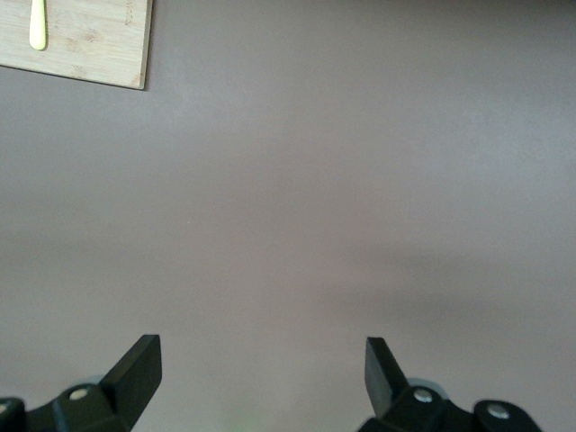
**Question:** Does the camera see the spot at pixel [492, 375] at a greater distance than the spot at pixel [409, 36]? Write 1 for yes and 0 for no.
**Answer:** 1

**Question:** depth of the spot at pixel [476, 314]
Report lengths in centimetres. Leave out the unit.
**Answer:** 61.3

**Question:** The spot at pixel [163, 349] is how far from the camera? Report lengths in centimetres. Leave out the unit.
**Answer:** 64.1

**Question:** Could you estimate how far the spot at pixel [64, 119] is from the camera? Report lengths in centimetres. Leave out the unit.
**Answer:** 56.8

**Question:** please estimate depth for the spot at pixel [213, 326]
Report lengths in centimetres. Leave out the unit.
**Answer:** 63.0

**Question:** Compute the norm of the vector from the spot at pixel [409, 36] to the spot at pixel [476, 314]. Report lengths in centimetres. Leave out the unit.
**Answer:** 48.1

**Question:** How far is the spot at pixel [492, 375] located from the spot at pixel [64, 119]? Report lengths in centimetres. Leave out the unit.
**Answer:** 87.4

